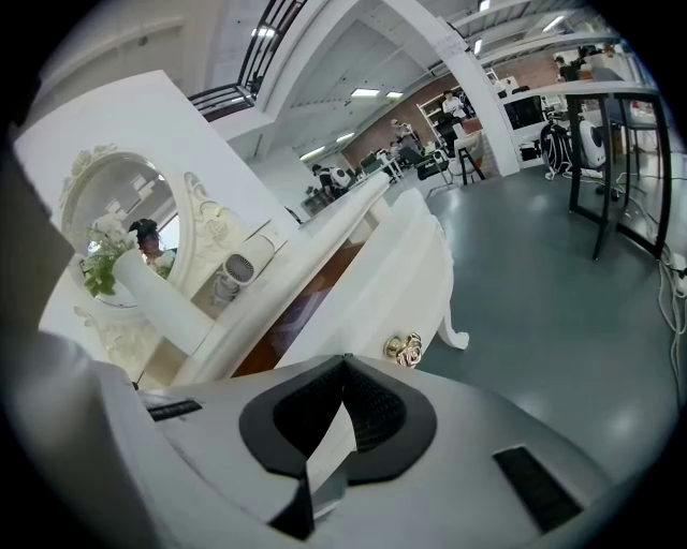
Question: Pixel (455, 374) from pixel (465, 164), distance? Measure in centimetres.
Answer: Close to 225.7 centimetres.

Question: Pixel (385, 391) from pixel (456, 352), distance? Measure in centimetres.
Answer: Close to 74.6 centimetres.

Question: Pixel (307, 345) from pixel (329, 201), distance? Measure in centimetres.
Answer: Close to 418.9 centimetres.

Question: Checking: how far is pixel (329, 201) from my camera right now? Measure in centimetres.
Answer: It's roughly 384.6 centimetres from the lens.

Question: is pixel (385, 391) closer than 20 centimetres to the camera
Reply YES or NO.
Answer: YES.

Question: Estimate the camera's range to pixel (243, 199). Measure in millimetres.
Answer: Close to 492 millimetres.

